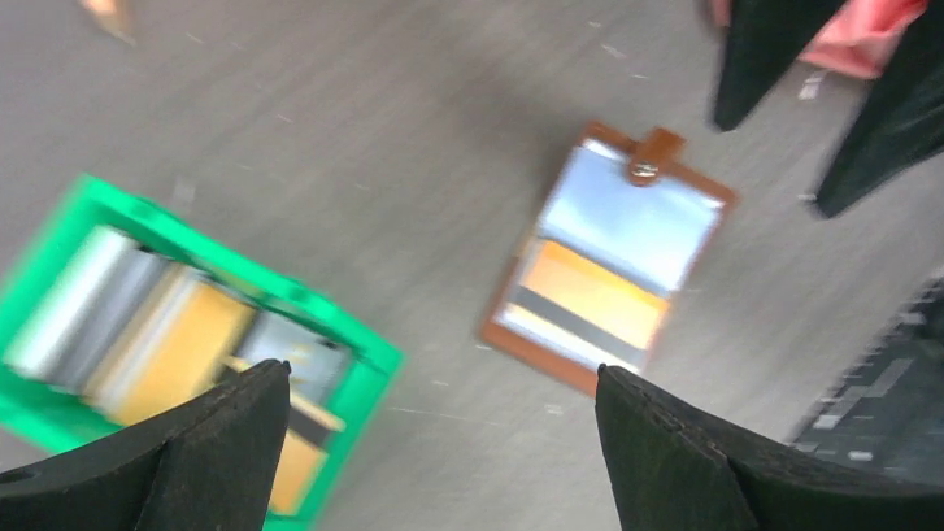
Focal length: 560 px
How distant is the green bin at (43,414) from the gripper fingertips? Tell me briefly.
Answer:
Around 21.9 cm to the green bin at (43,414).
